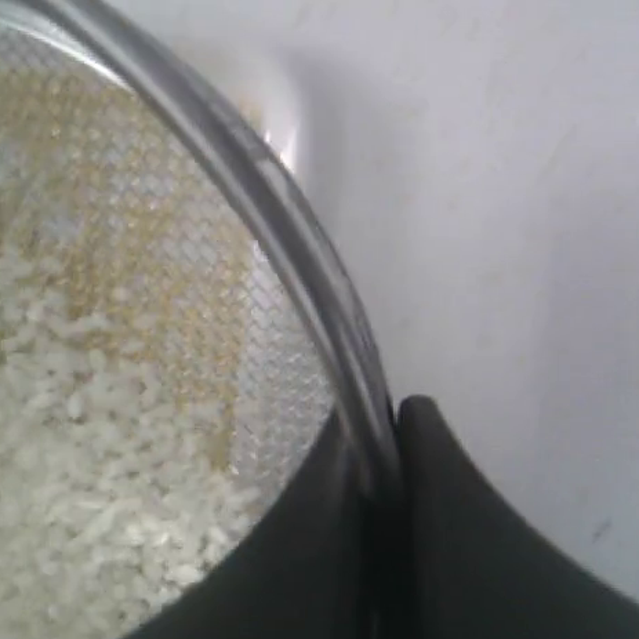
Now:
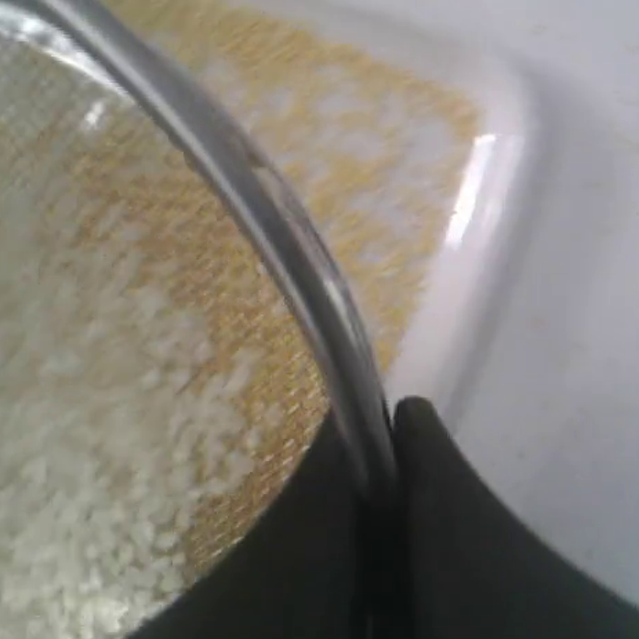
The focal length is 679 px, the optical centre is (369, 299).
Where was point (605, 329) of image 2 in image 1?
[436, 309]
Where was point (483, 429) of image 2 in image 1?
hidden
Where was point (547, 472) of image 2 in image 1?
hidden
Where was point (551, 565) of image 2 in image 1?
on the gripper
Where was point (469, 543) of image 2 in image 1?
on the gripper
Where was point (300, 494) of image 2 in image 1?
on the gripper
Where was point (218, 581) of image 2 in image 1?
on the gripper
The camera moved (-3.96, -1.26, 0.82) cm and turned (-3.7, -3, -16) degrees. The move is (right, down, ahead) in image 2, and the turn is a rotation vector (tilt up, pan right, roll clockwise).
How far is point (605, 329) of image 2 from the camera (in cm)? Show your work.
In image 1: (436, 309)
Lens distortion: small
Corrected for the turn = (436, 309) rotated by (3.7, 3, 16) degrees = (472, 289)
Disparity in x = 472 - 605 = -133 px
Pixels from centre = 472 - 369 = 103 px
Depth = (focal length · move right - pixels from centre · move ahead) / disparity = (679 · (-3.96) - 103 · 0.82) / (-133) = (-2688.84 - 84.46) / (-133) = -2773.3 / (-133) = 20.9 cm
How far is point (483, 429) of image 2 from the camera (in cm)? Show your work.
In image 1: hidden, so can't triangulate
Estimated depth ≈ 21.6 cm
